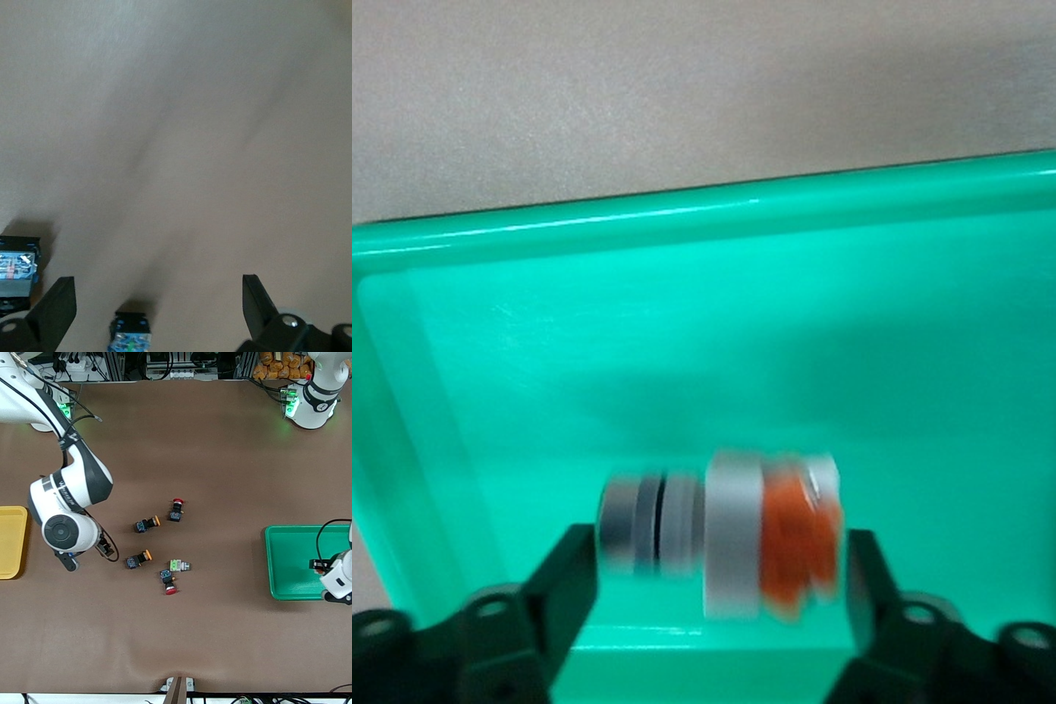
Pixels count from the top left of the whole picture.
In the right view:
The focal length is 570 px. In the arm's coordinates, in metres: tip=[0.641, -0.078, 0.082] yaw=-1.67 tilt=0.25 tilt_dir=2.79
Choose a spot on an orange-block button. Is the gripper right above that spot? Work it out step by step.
Orange-block button: pixel (775, 528)
Spot straight below the gripper: (745, 437)
Gap right in the image: about 0.017 m
Gap up in the image: about 0.026 m (as if seen from straight overhead; perspective puts the point's pixel below the landing spot)
Image right, in the arm's axes = (cos(yaw), sin(yaw)) = (cos(-1.67), sin(-1.67)) = (-0.099, -0.995)
Image up, in the arm's axes = (-sin(yaw), cos(yaw)) = (0.995, -0.099)
Move = gap right * image right + gap up * image up = 0.017 * (-0.099, -0.995) + 0.026 * (0.995, -0.099) = (0.024, -0.019) m
Target = tip + move = (0.641, -0.078) + (0.024, -0.019) = (0.665, -0.097) m
Length of the move = sqrt(0.024^2 + (-0.019)^2) = 0.031 m
Lined up (within 0.02 m)? 0.031 >= 0.02, so no
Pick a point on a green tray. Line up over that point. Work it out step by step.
Green tray: pixel (723, 198)
Spot straight below the gripper: (745, 437)
Gap right in the image: about -0.002 m
Gap up in the image: about 0.101 m
Image right, in the arm's axes = (cos(yaw), sin(yaw)) = (cos(-1.67), sin(-1.67)) = (-0.099, -0.995)
Image up, in the arm's axes = (-sin(yaw), cos(yaw)) = (0.995, -0.099)
Move = gap right * image right + gap up * image up = -0.002 * (-0.099, -0.995) + 0.101 * (0.995, -0.099) = (0.101, -0.008) m
Target = tip + move = (0.641, -0.078) + (0.101, -0.008) = (0.742, -0.086) m
Length of the move = sqrt(0.101^2 + (-0.008)^2) = 0.101 m
Already lined up (within 0.02 m)? 0.101 >= 0.02, so no
